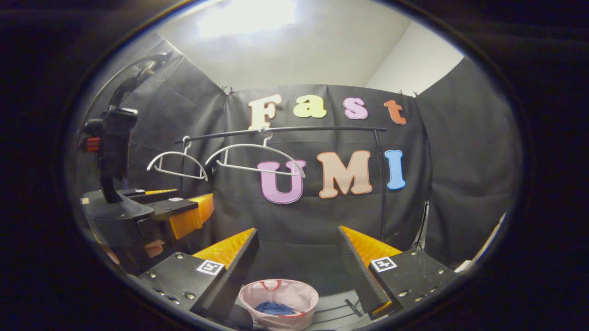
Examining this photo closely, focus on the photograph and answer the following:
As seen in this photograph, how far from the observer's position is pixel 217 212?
0.87 meters

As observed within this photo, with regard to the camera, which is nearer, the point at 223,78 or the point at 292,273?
the point at 292,273

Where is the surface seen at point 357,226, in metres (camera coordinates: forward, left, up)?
(0.815, -0.393, -0.413)

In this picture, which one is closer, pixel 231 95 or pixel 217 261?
pixel 217 261

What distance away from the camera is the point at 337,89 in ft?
3.50

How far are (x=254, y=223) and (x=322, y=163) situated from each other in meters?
0.61

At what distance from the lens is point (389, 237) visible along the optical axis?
0.78 metres

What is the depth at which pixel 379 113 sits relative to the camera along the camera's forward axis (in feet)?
3.18

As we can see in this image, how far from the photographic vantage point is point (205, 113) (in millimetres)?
819

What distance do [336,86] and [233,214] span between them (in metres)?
1.41

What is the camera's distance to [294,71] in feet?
5.69

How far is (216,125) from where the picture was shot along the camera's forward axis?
91.5 cm

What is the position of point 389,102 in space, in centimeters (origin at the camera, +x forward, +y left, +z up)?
(98.8, -82.4, 66.7)

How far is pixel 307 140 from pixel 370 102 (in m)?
0.69

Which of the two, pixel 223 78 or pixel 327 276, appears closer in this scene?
pixel 327 276

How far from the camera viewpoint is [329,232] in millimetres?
820

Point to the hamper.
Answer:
(248, 293)

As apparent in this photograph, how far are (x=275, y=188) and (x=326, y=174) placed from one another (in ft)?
1.08
